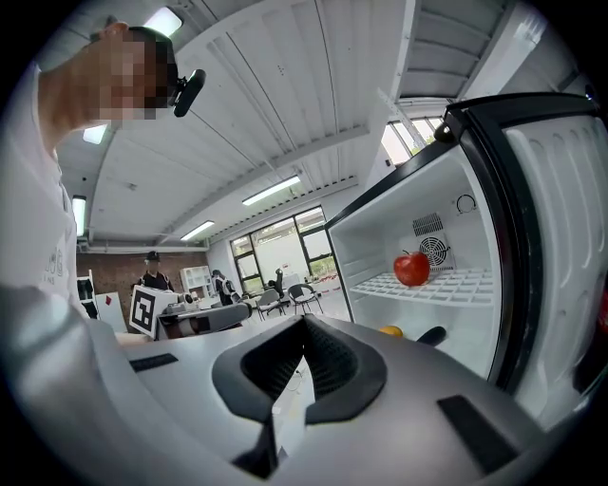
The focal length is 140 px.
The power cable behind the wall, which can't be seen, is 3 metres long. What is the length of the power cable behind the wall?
The power cable behind the wall is 3 metres long.

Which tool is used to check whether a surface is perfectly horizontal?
A spirit level

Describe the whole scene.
A gripper with dark jaws faces an open refrigerator holding a red fruit and some other items, while a person with a headband stands close by on the left. Behind them is a large room with a white ceiling, big windows, chairs, tables and a few more people.

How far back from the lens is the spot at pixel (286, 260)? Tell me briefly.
12.8 ft or so.

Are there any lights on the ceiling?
Yes, several bright lights are mounted on the ceiling.

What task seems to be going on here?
Handling food in a fridge

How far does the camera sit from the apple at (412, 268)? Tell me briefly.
Approximately 0.8 ft.

